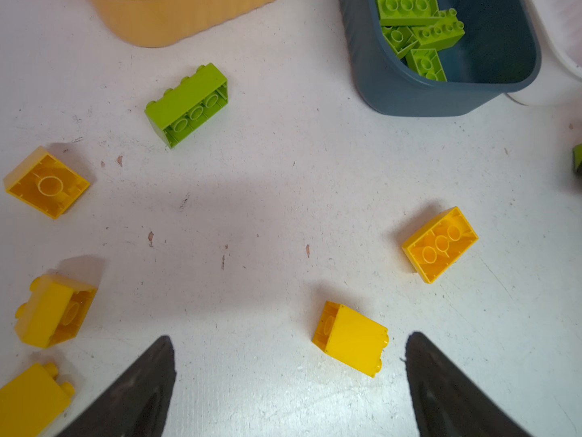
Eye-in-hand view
Suppose you drive the end effector forward by 30mm. Would you still come up short of the yellow brick?
yes
Relative to the TCP, is the yellow brick off to the right?
yes
